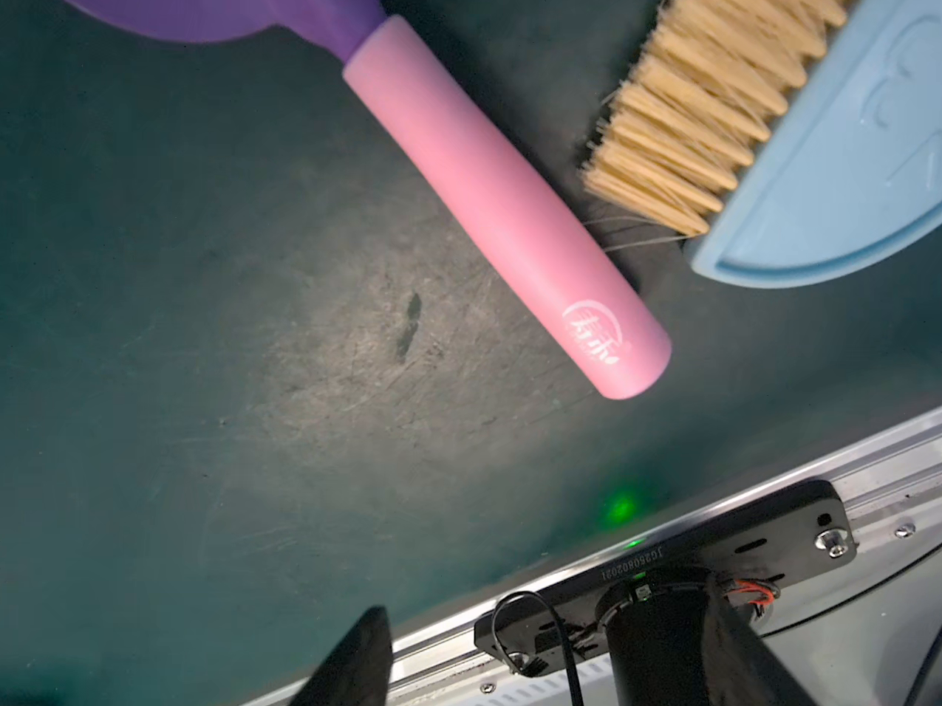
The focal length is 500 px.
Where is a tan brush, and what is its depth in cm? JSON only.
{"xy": [757, 0], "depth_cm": 10.9}
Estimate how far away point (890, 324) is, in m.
0.180
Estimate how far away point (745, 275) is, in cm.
14.7
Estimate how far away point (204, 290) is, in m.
0.141
